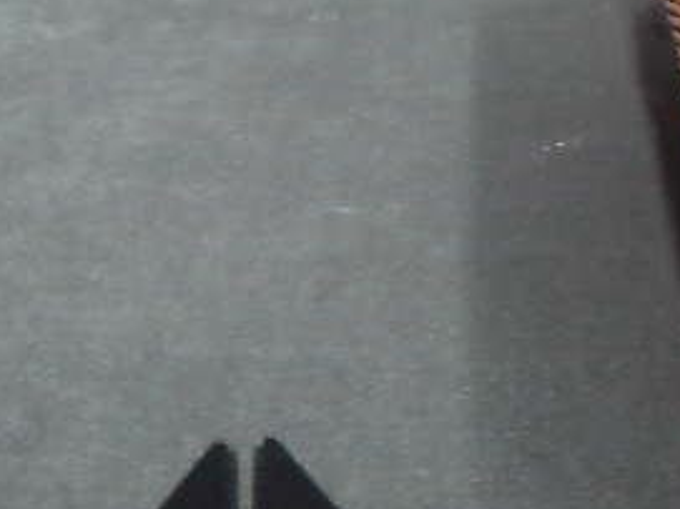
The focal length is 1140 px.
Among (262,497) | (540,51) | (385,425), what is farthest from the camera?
(540,51)

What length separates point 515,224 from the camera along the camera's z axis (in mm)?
363

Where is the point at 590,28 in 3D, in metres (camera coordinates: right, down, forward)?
(0.101, -0.092, 0.469)

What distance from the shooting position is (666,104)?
0.414m

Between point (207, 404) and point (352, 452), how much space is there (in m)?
0.044

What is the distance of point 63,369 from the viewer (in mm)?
324

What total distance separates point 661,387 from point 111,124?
23.8 centimetres

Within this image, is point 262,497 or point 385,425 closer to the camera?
point 262,497

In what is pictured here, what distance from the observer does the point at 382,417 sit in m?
0.299

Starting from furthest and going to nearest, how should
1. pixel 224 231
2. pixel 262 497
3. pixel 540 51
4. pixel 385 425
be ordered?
pixel 540 51 > pixel 224 231 > pixel 385 425 > pixel 262 497

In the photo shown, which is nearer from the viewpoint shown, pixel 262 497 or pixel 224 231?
pixel 262 497

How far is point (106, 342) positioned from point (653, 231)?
0.167 meters

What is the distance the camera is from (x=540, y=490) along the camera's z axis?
0.275m

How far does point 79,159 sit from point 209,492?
0.328m

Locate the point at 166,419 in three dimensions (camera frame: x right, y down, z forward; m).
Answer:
(-0.046, 0.044, 0.304)

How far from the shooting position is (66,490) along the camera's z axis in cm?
28.6

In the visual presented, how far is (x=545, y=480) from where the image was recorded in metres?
0.277

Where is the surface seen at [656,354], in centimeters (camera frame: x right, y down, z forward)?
(8.2, 2.6, 30.9)

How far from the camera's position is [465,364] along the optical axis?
313 mm

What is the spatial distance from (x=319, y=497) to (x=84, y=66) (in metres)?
0.408

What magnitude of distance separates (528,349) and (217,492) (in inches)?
8.46

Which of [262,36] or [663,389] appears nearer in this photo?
[663,389]

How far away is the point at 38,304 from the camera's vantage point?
0.349 m
